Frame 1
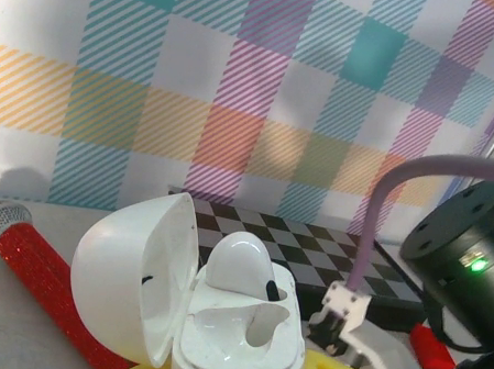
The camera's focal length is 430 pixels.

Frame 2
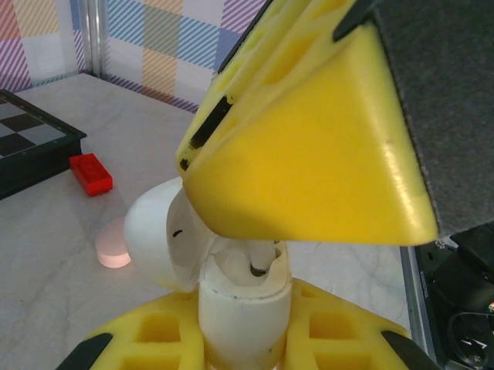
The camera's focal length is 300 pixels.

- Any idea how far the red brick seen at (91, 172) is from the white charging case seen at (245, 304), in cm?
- About 38.7 cm
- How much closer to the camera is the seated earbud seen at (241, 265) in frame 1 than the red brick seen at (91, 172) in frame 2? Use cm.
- 30.7 cm
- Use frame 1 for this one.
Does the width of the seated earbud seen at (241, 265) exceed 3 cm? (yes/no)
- No
